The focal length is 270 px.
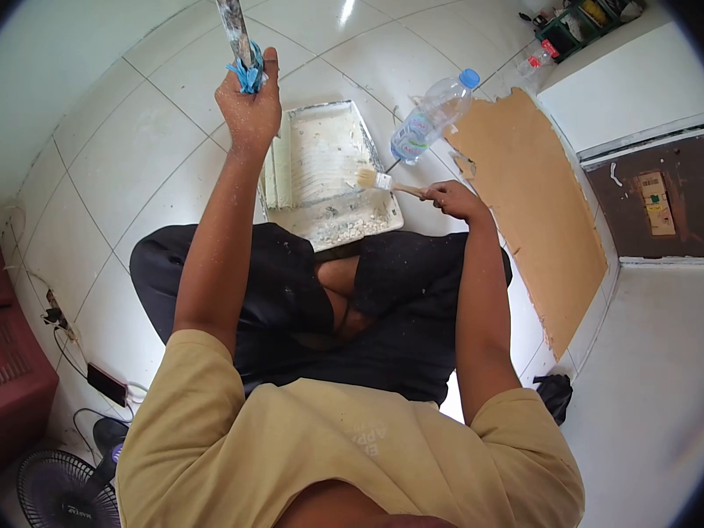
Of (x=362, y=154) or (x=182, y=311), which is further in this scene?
(x=362, y=154)

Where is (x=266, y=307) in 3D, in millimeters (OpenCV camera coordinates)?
(-142, 73, 430)

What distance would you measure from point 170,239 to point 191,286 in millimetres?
111

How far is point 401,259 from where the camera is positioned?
1.629ft

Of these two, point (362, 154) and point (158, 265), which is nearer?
point (158, 265)

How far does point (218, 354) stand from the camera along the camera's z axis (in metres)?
0.281

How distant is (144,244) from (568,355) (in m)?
1.413

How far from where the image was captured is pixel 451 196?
1.610 feet

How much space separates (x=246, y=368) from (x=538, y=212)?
94.2 centimetres

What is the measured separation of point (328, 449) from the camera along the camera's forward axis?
216mm

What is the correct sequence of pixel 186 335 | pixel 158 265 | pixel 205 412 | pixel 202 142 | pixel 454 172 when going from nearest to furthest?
1. pixel 205 412
2. pixel 186 335
3. pixel 158 265
4. pixel 202 142
5. pixel 454 172

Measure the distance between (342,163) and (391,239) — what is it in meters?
0.225

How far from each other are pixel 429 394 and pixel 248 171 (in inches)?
18.91

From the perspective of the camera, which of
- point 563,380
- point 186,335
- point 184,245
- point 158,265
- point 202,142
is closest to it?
point 186,335

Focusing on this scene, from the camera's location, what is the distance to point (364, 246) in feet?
1.768

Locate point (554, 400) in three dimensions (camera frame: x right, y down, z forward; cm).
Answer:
(80.5, 52.7, 74.0)

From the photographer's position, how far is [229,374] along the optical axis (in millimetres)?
277

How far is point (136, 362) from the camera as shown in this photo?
0.500 metres

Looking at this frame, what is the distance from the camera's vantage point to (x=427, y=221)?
0.674 meters

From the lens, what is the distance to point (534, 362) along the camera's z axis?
788 millimetres

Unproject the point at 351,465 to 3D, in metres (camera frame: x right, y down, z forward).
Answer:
(0.002, 0.183, 0.197)

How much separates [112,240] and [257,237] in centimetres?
45.8

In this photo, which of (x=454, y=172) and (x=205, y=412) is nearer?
(x=205, y=412)
